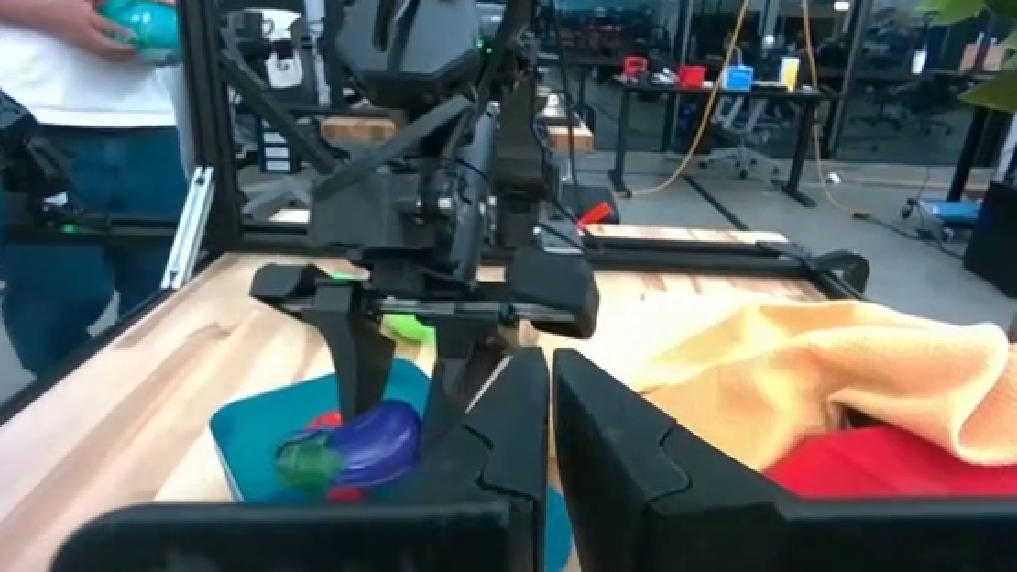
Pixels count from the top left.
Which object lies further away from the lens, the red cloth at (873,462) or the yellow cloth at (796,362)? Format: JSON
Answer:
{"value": "yellow cloth"}
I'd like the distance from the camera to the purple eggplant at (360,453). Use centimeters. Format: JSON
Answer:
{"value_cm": 25.7}
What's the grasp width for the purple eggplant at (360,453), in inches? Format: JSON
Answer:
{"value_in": 1.1}
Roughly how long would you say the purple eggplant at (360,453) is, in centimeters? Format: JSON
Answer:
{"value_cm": 6.1}
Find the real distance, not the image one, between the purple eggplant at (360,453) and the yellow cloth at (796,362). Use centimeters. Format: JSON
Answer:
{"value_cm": 23.4}
